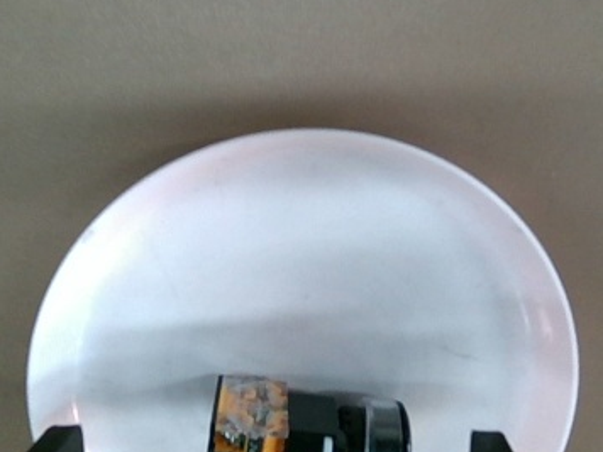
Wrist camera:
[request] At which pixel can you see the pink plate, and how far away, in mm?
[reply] (307, 258), 227mm
